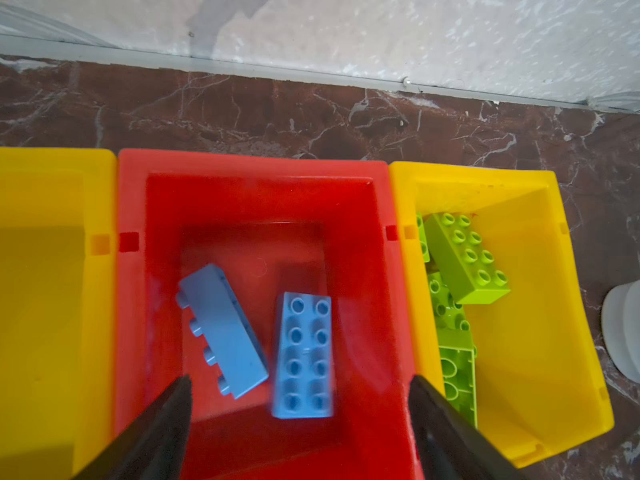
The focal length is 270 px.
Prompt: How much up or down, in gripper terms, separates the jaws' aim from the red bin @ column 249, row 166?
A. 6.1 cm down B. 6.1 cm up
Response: B

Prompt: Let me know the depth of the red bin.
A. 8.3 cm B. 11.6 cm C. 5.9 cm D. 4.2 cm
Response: B

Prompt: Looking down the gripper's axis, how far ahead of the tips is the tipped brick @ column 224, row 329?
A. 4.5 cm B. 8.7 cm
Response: A

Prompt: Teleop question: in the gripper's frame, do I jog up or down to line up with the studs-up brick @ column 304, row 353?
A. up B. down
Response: B

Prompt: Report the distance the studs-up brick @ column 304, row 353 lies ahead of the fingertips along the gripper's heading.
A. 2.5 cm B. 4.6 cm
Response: B

